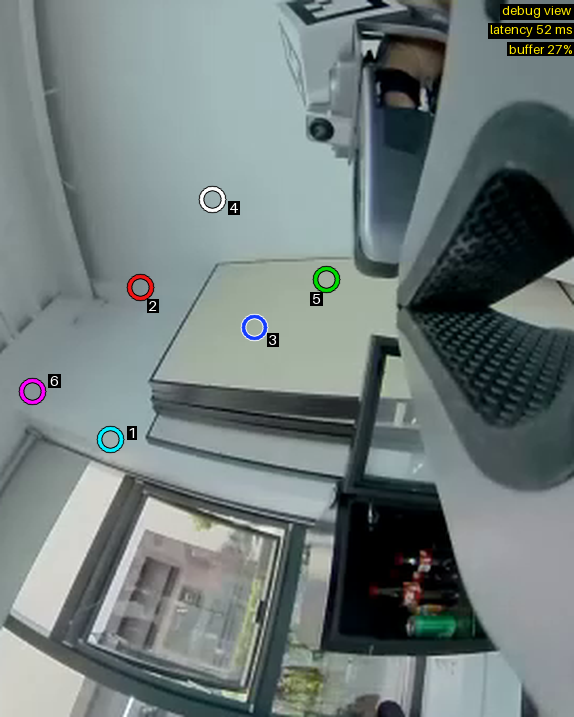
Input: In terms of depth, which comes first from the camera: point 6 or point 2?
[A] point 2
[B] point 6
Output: B
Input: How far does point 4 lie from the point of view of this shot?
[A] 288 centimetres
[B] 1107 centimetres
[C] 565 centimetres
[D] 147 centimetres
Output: D
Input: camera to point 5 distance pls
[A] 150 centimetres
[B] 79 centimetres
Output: A
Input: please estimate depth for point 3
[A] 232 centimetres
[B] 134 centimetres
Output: B
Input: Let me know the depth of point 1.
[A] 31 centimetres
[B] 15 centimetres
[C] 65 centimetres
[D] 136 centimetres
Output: D
